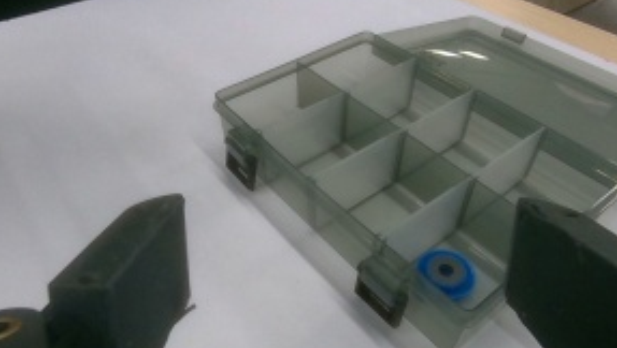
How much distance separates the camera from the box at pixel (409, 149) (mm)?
262

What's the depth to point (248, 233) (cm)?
26.1

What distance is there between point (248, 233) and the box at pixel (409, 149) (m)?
0.101

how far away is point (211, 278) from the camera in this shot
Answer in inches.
9.4

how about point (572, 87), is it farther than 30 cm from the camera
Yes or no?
Yes

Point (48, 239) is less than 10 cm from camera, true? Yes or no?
No

